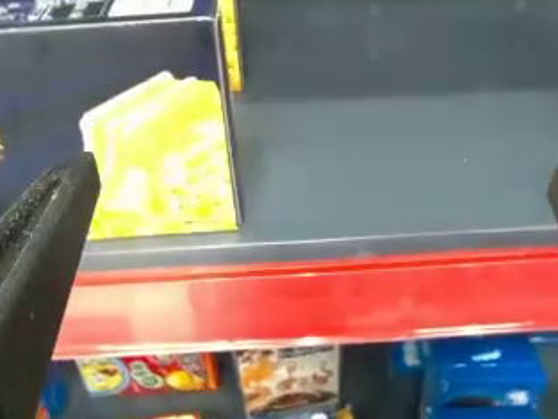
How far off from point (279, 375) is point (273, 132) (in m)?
0.332

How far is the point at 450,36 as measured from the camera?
42.8 cm

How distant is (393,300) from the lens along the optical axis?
0.948ft

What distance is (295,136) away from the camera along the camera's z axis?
13.50 inches

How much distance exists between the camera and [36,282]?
9.3cm

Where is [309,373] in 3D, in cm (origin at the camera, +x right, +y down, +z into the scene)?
(3.2, 16.9, 60.4)

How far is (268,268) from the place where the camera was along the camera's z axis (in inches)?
11.16

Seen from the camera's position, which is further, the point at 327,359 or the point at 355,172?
the point at 327,359

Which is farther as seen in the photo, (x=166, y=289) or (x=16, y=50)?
(x=166, y=289)

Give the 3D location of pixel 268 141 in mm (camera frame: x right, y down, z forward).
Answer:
(-5, -39, 341)

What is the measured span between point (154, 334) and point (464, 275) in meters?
0.156

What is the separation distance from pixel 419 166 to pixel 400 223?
0.047 m

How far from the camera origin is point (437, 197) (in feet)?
0.987

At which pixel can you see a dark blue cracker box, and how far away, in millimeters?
[38,131], 246 millimeters

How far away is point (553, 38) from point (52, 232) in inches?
16.61

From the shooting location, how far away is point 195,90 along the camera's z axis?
0.233 meters

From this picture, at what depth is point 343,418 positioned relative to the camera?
48.0 centimetres

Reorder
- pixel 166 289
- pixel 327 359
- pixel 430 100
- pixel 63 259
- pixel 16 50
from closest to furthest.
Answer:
pixel 63 259 < pixel 16 50 < pixel 166 289 < pixel 430 100 < pixel 327 359
